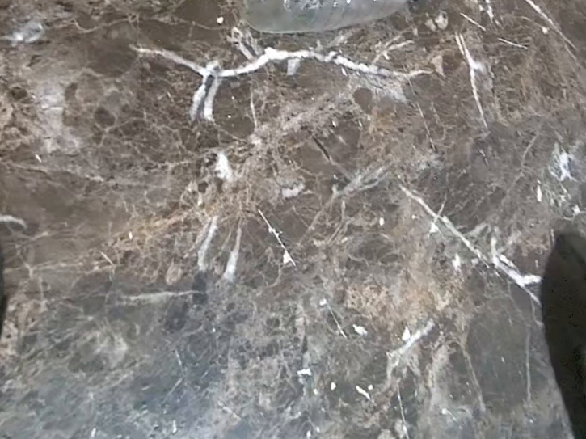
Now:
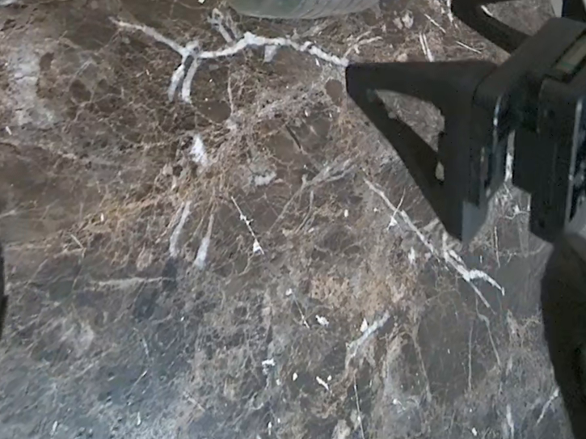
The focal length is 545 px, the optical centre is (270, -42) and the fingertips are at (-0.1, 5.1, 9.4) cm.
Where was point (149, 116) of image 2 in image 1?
[173, 136]
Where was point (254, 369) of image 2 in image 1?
[289, 379]
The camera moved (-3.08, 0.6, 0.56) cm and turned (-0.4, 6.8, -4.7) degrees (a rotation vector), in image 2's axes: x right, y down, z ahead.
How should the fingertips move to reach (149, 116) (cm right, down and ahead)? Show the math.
In image 1: (173, 136)
Lens distortion: small
Without the rotation = (173, 136) rotated by (0.4, -6.8, 4.7) degrees = (90, 126)
Disparity in x = 90 - 149 = -59 px
Pixels from centre = 90 - 270 = -180 px
Depth = (focal length * move right - pixels from centre * move ahead) / disparity = (545 * (-3.08) - (-180) * 0.56) / (-59) = (-1678.6 - (-100.8)) / (-59) = -1577.8 / (-59) = 26.7 cm
Right of the camera: about -5.9 cm
Down from the camera: about 7.3 cm
From the fingertips = (right, down, depth) - fingertips = (-5.9, 7.3, 26.7) - (-0.1, 5.1, 9.4) = (-5.8, 2.2, 17.3) cm
Between the fingers? no
